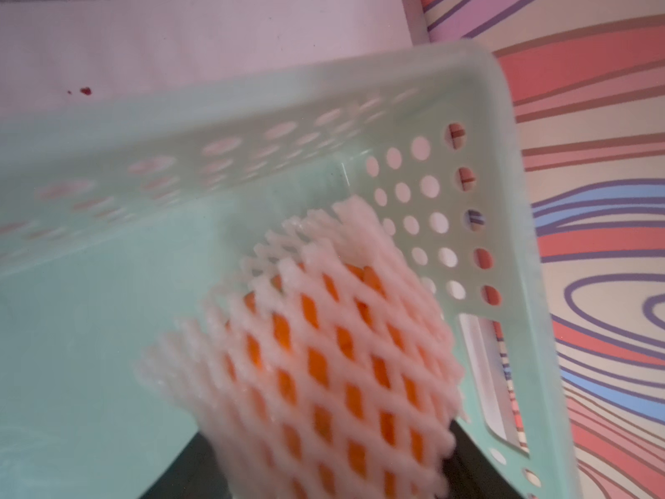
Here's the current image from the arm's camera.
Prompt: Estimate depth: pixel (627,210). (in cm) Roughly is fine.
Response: 16

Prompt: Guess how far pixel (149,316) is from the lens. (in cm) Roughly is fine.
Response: 11

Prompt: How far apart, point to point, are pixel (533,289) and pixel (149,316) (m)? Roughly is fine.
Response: 0.15

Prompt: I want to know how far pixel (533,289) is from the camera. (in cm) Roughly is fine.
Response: 10

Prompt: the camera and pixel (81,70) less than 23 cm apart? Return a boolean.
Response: true

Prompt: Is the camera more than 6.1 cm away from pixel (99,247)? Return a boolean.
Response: true

